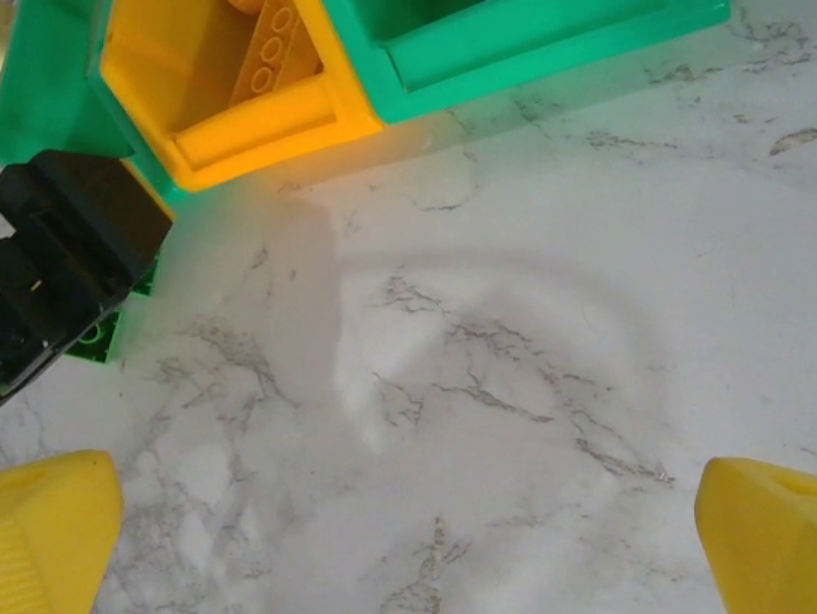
find the forward offset of the yellow container near (177, 41) from the fingertips along the tool axis
Use cm. 23.4
How much lateral travel brings the tool tip in line with the yellow container near (177, 41)? Use cm. left by 11.5
Where is the yellow container near (177, 41) vertically relative to where my hand is pointing, in the wrist camera image? Use cm. up by 4.9
